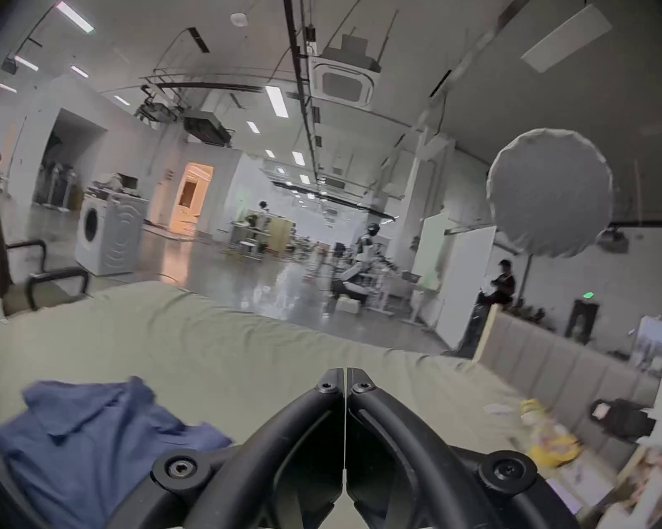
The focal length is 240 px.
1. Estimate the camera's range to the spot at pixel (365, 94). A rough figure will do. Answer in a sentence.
The distance between the camera and the spot at pixel (365, 94) comes out to 2.9 metres.
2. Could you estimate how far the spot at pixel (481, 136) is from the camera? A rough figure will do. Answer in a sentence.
The picture puts the spot at pixel (481, 136) at a depth of 4.9 metres.
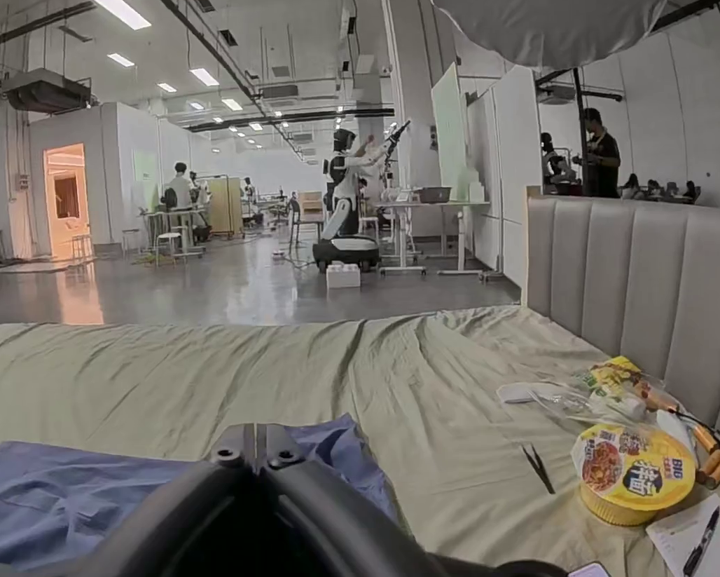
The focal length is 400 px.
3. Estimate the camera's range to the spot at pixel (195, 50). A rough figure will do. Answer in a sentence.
The distance between the camera and the spot at pixel (195, 50) comes out to 6.2 metres.
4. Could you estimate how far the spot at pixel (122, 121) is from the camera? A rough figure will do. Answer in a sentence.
The picture puts the spot at pixel (122, 121) at a depth of 5.9 metres.
